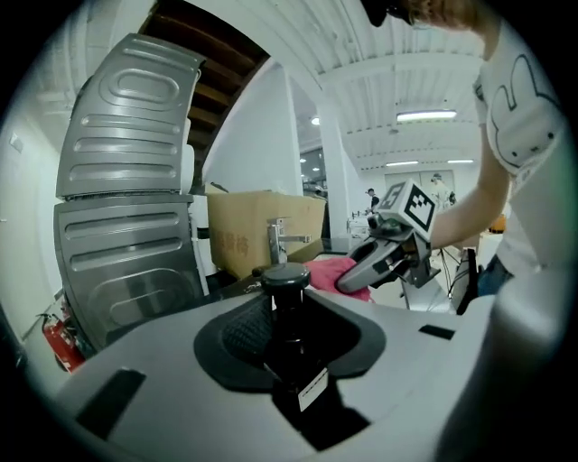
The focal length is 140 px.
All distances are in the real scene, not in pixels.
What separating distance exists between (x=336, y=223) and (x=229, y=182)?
1477 mm

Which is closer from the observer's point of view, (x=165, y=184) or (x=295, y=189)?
(x=165, y=184)

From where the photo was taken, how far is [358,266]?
173mm

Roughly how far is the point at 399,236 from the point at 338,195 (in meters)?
1.681

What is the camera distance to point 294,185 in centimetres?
108.3

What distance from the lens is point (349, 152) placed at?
3695mm

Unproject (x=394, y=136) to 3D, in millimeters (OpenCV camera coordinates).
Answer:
(2735, -2305, 2550)

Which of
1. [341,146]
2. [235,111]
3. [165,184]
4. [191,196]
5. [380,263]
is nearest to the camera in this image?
[380,263]

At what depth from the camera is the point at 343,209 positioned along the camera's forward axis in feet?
5.528

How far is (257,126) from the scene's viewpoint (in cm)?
122.4

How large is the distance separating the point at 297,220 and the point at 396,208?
479 mm

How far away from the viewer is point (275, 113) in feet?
3.562

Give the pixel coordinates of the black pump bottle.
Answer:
[285, 276]

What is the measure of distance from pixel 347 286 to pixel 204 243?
115.8 centimetres

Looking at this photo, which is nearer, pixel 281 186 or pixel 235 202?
pixel 235 202

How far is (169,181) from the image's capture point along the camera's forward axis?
39.9 cm

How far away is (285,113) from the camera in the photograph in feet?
3.378

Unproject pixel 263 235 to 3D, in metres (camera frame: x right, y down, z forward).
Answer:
(-0.094, 0.033, 0.535)
